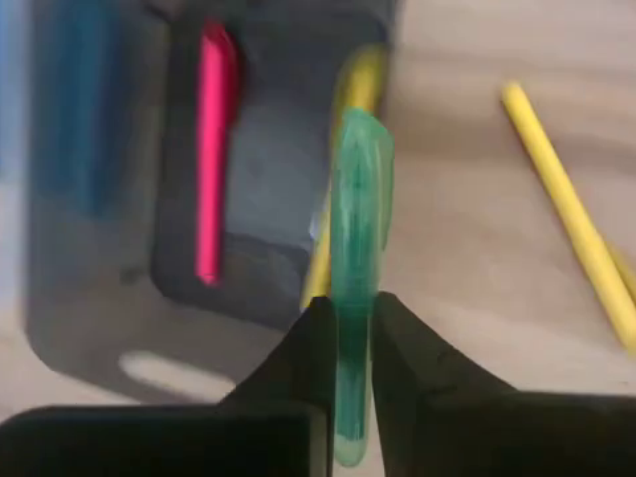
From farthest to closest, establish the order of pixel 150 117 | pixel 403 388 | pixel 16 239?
pixel 16 239 → pixel 150 117 → pixel 403 388

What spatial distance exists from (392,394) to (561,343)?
18.3 cm

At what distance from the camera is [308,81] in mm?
225

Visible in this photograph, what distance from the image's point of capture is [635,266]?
0.207m

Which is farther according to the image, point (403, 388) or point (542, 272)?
point (542, 272)

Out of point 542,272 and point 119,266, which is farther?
point 119,266

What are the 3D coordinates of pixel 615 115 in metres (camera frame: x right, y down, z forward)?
(0.136, -0.056, 0.199)

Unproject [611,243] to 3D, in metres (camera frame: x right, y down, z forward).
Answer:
(0.140, 0.002, 0.207)

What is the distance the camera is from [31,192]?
7.48 inches

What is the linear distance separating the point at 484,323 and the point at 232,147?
16.6cm

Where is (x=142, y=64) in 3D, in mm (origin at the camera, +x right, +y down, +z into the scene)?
(-97, -96, 234)

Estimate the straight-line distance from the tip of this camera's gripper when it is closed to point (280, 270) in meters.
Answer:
0.140

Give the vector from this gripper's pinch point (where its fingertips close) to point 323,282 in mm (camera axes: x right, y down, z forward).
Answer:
(-4, 5, 128)

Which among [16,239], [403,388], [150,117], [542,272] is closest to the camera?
[403,388]

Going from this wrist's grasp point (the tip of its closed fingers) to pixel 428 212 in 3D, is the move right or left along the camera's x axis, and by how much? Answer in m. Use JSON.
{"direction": "right", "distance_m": 0.049}

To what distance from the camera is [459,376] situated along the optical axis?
66 millimetres

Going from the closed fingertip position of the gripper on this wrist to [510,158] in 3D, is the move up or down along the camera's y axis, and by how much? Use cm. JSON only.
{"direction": "up", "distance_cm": 5.8}

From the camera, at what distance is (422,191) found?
0.220m

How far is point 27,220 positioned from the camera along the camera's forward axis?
0.626 ft

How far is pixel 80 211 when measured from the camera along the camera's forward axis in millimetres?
219

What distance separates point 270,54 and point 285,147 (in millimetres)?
49

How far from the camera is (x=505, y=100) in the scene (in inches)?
8.02

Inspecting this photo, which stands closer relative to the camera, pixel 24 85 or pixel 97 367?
pixel 97 367

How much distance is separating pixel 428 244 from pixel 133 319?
165mm

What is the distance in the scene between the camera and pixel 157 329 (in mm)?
235

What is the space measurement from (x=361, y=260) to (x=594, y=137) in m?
0.162
